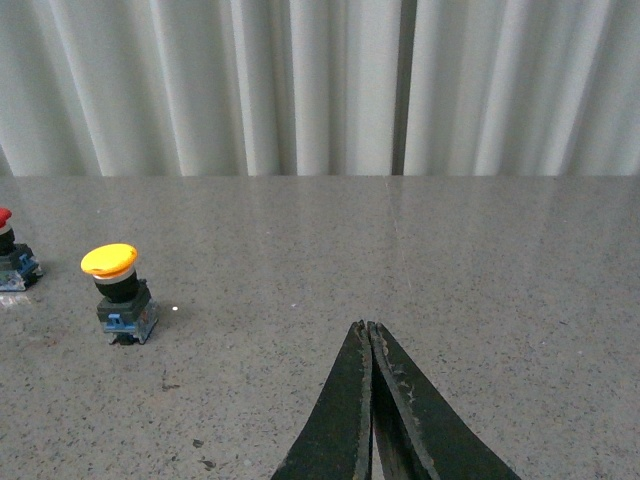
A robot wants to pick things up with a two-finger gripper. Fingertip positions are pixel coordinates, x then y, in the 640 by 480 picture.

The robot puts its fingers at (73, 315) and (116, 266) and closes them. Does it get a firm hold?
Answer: Yes

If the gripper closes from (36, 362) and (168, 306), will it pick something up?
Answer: No

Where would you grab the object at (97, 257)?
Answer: [[87, 320], [145, 263]]

